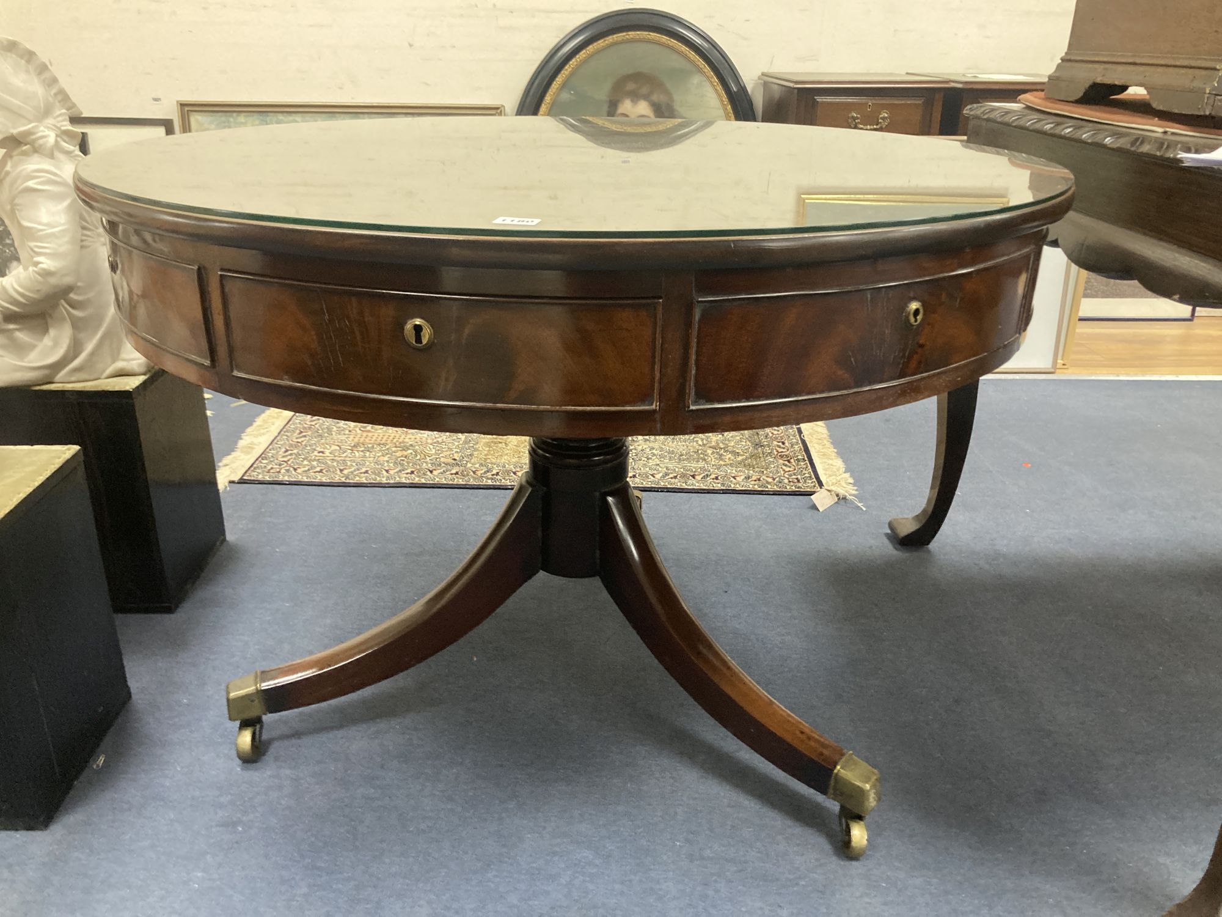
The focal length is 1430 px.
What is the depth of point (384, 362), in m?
1.210
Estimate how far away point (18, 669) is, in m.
1.568
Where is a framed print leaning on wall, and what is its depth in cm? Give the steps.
Location: (308, 111)
Opposite edges: (178, 116), (503, 106)
Size in the image = √((503 - 178)² + (116 - 106)²) = 325 px
Actual size ≈ 73.1 cm
Depth = focal length × actual size / size in the image = 1430 × 73.1 / 325 = 321.6 cm
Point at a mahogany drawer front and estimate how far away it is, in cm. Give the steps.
Location: (452, 353)
Opposite edges: (228, 327), (654, 360)
Size in the image = √((654 - 228)² + (360 - 327)²) = 427 px
Actual size ≈ 36.0 cm
Depth = focal length × actual size / size in the image = 1430 × 36.0 / 427 = 120.6 cm
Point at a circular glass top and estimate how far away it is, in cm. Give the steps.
Location: (568, 176)
Opposite edges: (84, 169), (1067, 183)
Size in the image = √((1067 - 84)² + (183 - 169)²) = 983 px
Actual size ≈ 94.0 cm
Depth = focal length × actual size / size in the image = 1430 × 94.0 / 983 = 136.7 cm
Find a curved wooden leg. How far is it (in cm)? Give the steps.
Location: (716, 667)
Opposite edges: (602, 506), (863, 847)
Size in the image = √((863 - 602)² + (847 - 506)²) = 429 px
Actual size ≈ 50.2 cm
Depth = focal length × actual size / size in the image = 1430 × 50.2 / 429 = 167.3 cm
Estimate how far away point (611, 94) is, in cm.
317.6
